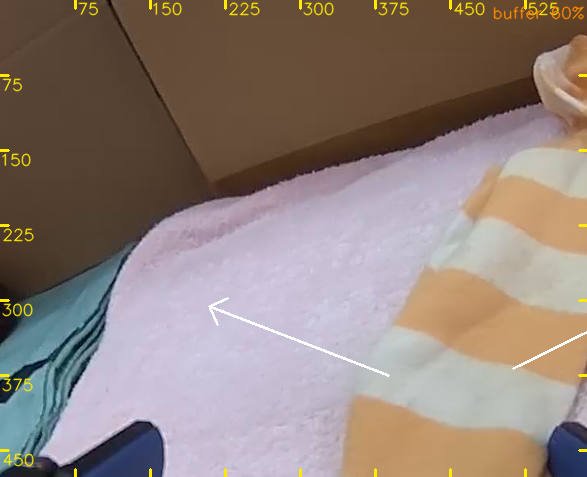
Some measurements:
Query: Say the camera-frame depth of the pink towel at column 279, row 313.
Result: ~26.3 cm
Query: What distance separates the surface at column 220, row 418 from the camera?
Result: ~22.0 cm
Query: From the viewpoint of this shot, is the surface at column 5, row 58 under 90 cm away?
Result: yep
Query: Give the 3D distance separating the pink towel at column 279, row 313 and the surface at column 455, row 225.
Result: ~8.6 cm
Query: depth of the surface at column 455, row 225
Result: ~24.5 cm
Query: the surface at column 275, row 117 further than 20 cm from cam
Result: yep
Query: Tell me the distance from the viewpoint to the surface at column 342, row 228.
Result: ~30.3 cm
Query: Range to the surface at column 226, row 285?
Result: ~30.7 cm
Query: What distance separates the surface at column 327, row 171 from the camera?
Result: ~36.4 cm
